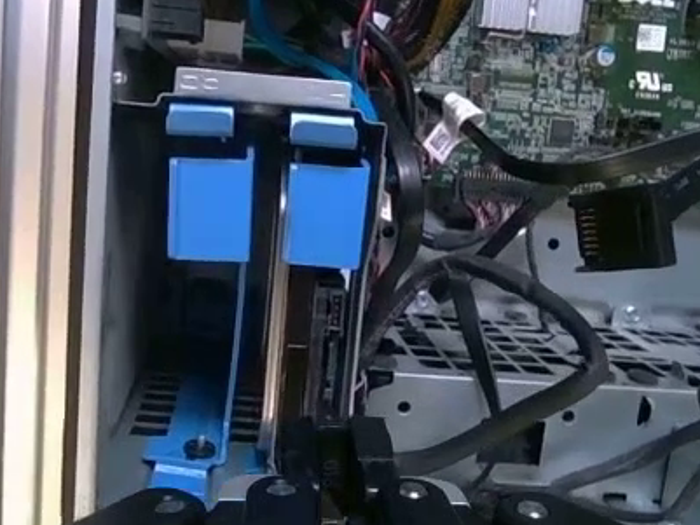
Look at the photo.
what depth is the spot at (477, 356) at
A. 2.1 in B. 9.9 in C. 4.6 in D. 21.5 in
B
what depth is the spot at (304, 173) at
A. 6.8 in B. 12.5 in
A
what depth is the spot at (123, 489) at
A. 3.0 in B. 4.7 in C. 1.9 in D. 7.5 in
D
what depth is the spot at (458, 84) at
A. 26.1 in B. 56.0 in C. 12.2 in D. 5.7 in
C
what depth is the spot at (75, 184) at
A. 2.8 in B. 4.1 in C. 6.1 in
C
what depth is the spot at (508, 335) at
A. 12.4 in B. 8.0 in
A
